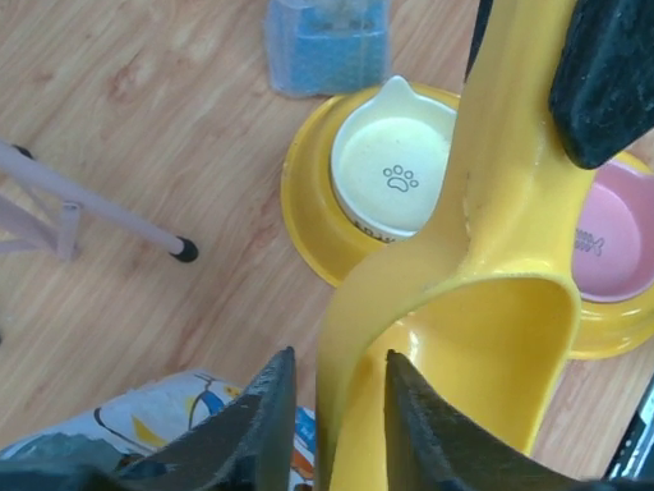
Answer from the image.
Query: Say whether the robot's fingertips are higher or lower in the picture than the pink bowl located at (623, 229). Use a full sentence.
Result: The robot's fingertips are lower in the picture.
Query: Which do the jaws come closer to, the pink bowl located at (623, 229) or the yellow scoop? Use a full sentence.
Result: Of the pink bowl and the yellow scoop, the one the claw is nearest to is the yellow scoop.
